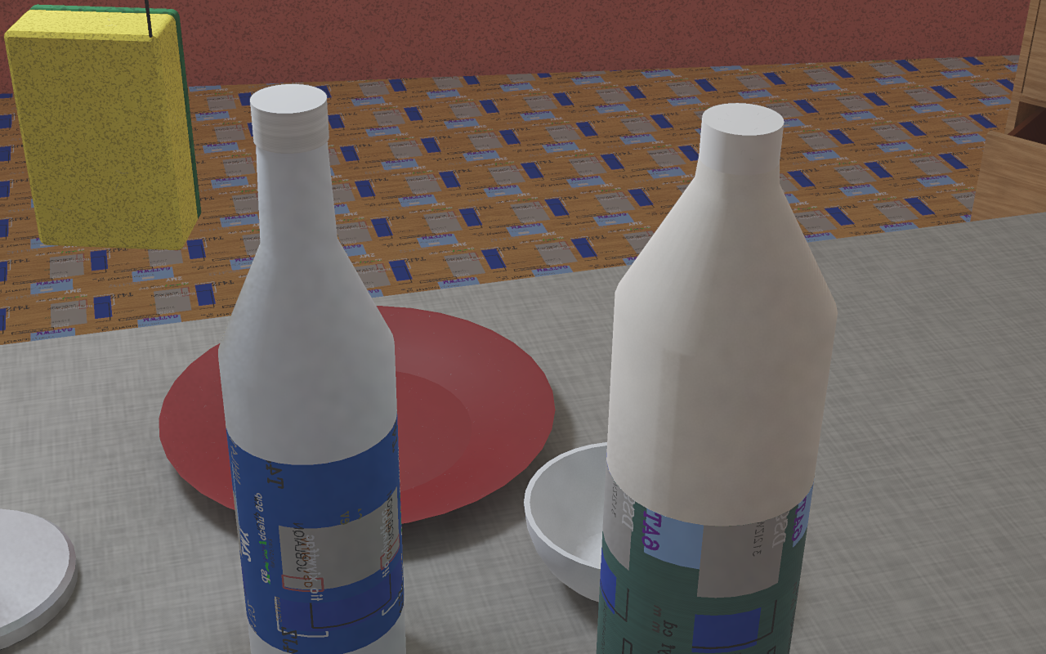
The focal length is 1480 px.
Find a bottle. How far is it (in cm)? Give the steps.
Position in the image: (715, 409)
Edges: (610, 375), (826, 386)
Size in the image = √((826 − 610)² + (386 − 375)²) = 216 px
Actual size ≈ 8.5 cm
Depth = focal length × actual size ÷ size in the image = 1480 × 8.5 ÷ 216 = 58.2 cm
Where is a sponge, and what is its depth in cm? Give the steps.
Position in the image: (105, 126)
Edges: (21, 136), (190, 118)
Size in the image = √((190 − 21)² + (136 − 118)²) = 170 px
Actual size ≈ 7.2 cm
Depth = focal length × actual size ÷ size in the image = 1480 × 7.2 ÷ 170 = 62.7 cm
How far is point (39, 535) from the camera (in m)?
0.80
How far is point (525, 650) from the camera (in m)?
0.75
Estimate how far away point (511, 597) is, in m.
0.78
